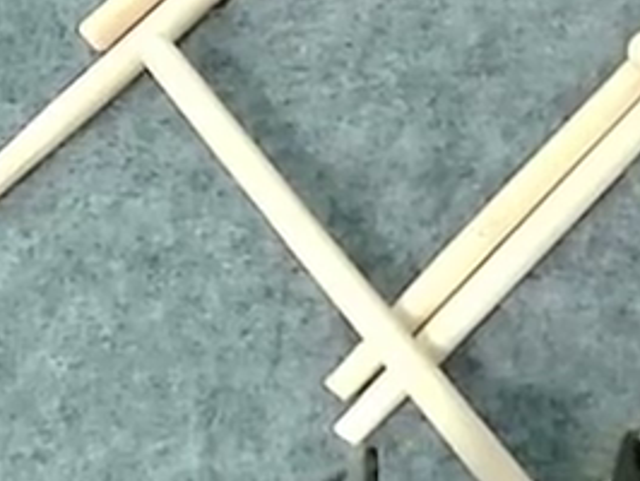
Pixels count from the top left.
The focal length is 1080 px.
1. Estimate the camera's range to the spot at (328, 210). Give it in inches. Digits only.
6.9
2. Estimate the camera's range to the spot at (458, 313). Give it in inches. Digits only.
6.4
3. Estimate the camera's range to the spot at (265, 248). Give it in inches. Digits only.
6.9
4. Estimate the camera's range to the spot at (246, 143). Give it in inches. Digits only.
6.9
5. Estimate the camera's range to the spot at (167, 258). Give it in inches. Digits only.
7.1
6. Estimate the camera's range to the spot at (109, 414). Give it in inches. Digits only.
6.9
